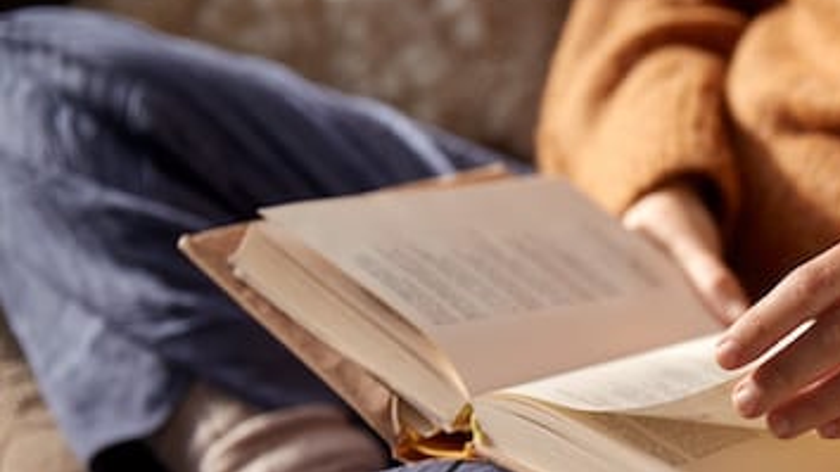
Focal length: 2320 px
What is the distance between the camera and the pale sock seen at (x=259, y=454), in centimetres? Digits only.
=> 86.4
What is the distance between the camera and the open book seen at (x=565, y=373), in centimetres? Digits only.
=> 76.9
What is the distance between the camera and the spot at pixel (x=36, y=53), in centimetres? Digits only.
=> 93.9
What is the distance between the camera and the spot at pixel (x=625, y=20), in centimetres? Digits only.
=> 101.2
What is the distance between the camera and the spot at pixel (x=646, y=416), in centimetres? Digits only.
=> 72.1
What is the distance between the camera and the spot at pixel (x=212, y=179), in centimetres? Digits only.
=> 92.4
